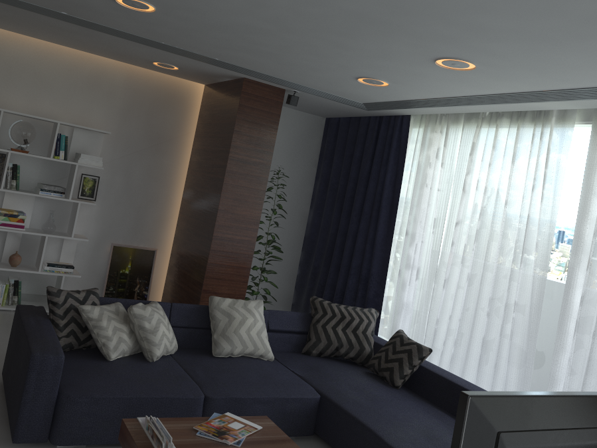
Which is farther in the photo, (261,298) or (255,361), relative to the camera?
(261,298)

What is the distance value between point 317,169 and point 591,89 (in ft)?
12.8

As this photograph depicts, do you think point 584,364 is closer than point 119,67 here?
Yes

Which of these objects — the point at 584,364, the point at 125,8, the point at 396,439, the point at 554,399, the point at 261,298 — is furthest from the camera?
the point at 261,298

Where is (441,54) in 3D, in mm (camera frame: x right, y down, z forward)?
(860, -1014, 3460)

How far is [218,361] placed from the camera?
4.20 metres

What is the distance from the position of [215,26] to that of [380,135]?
278 cm

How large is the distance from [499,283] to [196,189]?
120 inches

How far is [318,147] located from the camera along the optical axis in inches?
281

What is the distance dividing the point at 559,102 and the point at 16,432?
3930 mm

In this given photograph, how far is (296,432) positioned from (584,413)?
299cm

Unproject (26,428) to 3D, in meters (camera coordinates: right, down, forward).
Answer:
(-1.41, 1.05, 3.13)

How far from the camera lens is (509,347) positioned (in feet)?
15.0

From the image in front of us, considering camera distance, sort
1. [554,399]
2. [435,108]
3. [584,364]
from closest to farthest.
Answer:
[554,399]
[584,364]
[435,108]

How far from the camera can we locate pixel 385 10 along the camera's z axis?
9.40ft

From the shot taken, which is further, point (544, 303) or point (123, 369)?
point (544, 303)

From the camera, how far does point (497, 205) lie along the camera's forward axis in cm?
485

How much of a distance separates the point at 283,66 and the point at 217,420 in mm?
2731

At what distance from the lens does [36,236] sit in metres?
5.80

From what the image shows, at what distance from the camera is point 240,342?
4.34 metres

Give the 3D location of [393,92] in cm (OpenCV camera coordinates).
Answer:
(79, -110, 481)

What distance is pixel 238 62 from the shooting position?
188 inches

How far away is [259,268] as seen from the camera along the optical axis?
6527mm
